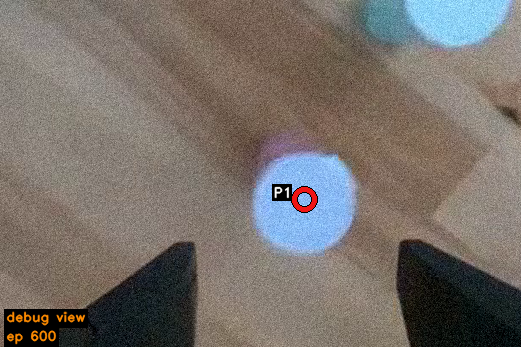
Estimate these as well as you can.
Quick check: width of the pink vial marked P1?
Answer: roughly 2.7cm
